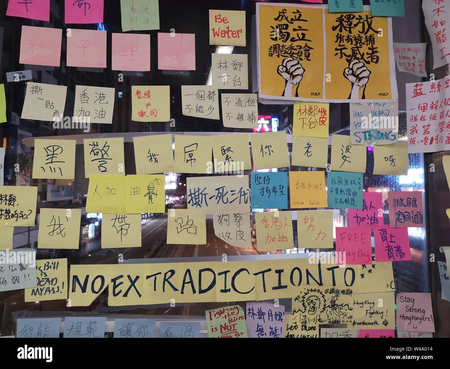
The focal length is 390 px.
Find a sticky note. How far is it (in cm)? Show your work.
Location: (44, 102)
Edges: (23, 105), (65, 98)
Size in the image = sqrt((65 - 23)**2 + (105 - 98)**2) = 43 px
Real size ~ 7.8 cm
Depth = focal length * real size / size in the image = 390 * 7.8 / 43 = 70.7 cm
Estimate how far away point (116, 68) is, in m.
0.715
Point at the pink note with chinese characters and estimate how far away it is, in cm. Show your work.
Location: (40, 46)
Edges: (20, 43), (60, 49)
Size in the image = sqrt((60 - 20)**2 + (49 - 43)**2) = 40 px
Real size ~ 7.4 cm
Depth = focal length * real size / size in the image = 390 * 7.4 / 40 = 72.2 cm
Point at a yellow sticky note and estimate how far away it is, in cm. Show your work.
Location: (54, 159)
Edges: (33, 165), (74, 154)
Size in the image = sqrt((74 - 33)**2 + (165 - 154)**2) = 42 px
Real size ~ 7.9 cm
Depth = focal length * real size / size in the image = 390 * 7.9 / 42 = 73.4 cm
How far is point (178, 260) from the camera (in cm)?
72.3
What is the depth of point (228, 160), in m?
0.725
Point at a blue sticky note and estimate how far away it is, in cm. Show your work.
Location: (38, 328)
Edges: (17, 328), (60, 327)
Size in the image = sqrt((60 - 17)**2 + (328 - 327)**2) = 43 px
Real size ~ 7.9 cm
Depth = focal length * real size / size in the image = 390 * 7.9 / 43 = 71.7 cm
